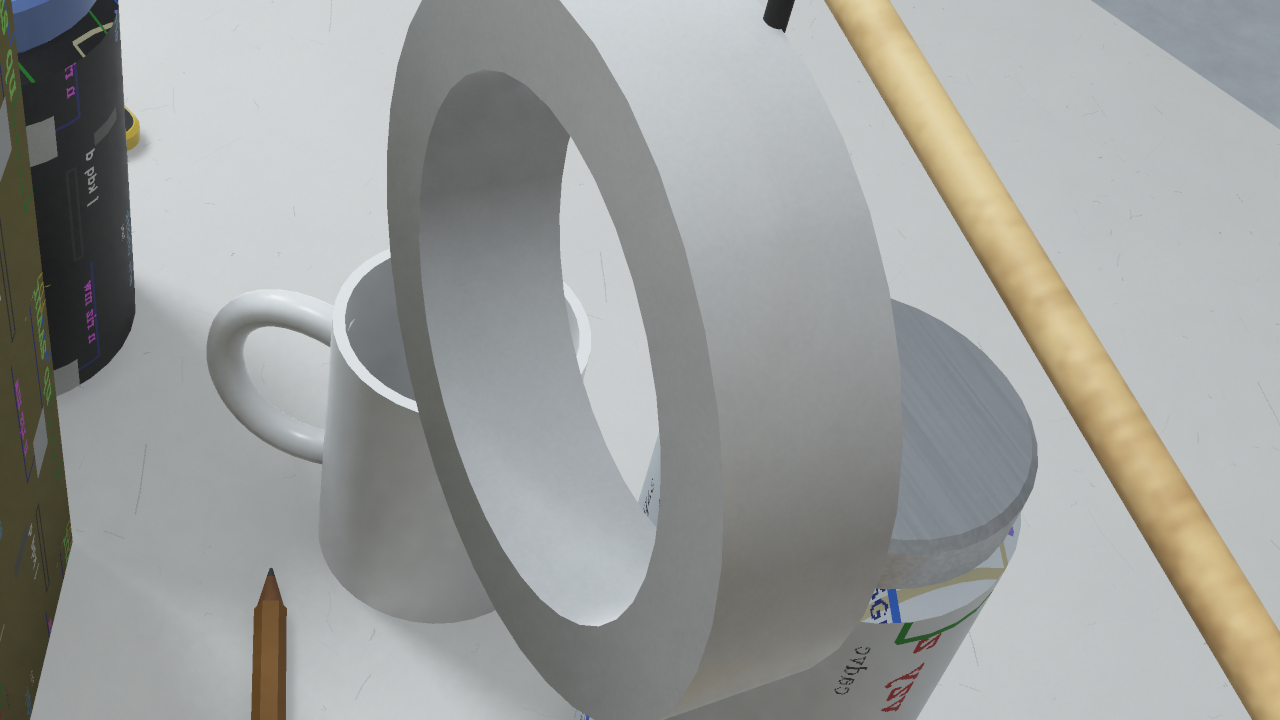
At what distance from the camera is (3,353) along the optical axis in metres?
0.322

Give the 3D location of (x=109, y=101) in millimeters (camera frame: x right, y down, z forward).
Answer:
(-140, -68, 407)

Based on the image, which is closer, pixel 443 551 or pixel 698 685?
pixel 698 685

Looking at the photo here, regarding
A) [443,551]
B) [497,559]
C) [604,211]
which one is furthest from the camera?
[604,211]

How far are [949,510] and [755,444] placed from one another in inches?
5.53

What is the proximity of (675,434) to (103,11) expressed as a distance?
280 millimetres

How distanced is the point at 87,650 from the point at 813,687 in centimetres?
19.9

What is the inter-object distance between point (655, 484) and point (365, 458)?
97 mm

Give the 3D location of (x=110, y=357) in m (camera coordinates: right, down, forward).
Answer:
(-0.158, -0.001, 0.463)

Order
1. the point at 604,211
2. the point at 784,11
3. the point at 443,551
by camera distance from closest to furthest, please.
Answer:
the point at 784,11
the point at 443,551
the point at 604,211

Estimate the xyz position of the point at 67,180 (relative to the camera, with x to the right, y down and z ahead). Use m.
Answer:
(-0.149, -0.047, 0.403)

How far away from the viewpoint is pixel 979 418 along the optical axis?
317 mm

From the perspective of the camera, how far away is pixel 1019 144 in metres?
0.647

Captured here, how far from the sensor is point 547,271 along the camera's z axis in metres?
0.251

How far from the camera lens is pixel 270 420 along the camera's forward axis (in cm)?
43.2

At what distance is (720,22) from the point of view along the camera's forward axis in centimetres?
18.0

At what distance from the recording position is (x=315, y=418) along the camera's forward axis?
471 millimetres

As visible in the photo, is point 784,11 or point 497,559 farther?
point 497,559

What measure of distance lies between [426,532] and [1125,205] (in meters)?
0.359

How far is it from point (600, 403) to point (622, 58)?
0.330 metres

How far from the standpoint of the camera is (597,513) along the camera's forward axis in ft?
0.792

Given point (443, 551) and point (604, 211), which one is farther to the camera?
point (604, 211)

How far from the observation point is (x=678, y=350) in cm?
16.9
